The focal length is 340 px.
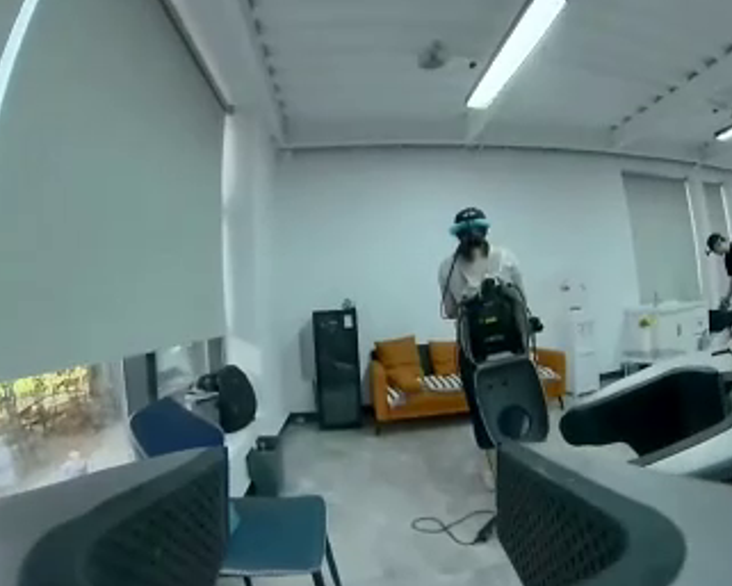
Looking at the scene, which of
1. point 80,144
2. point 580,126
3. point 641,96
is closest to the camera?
point 80,144

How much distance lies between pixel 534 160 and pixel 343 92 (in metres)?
2.522

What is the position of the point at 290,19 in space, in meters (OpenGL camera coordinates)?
(-0.534, 1.934, -1.996)

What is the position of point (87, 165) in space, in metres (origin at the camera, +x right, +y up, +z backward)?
(-0.973, 0.438, -0.960)

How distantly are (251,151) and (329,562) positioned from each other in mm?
2725

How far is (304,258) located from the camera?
12.136 ft

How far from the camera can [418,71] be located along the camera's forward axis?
2.724 m

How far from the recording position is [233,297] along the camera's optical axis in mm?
2470

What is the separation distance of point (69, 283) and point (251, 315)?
161.8 cm

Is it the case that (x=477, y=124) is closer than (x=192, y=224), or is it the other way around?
(x=192, y=224)

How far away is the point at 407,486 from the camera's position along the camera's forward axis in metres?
2.034

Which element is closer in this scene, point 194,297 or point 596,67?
point 194,297

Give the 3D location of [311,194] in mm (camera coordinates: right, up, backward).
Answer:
(-618, 1107, -3747)

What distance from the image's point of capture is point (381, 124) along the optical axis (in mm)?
3673

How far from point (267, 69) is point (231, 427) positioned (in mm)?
2780

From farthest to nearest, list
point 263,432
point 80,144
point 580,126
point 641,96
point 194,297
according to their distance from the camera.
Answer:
point 580,126, point 641,96, point 263,432, point 194,297, point 80,144

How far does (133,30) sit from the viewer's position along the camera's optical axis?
109.9cm

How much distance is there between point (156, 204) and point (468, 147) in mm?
3551

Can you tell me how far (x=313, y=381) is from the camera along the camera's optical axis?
3.609m

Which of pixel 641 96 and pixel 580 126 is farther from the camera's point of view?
pixel 580 126

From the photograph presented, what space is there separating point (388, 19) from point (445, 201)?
210.9 cm

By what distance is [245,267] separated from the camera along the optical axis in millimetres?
2497

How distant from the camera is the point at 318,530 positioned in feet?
3.177
